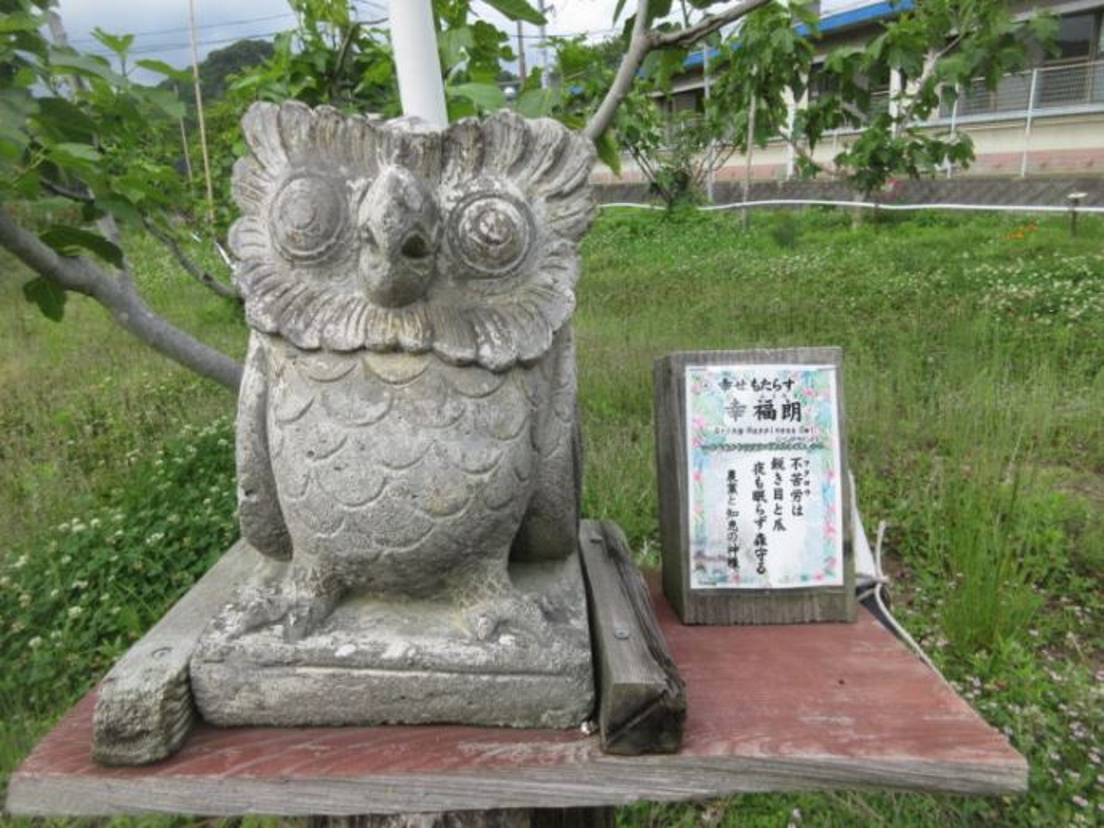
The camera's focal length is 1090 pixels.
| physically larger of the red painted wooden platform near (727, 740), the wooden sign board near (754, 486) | The red painted wooden platform |
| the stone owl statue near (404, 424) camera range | 74.5cm |
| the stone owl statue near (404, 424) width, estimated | 23.4cm |
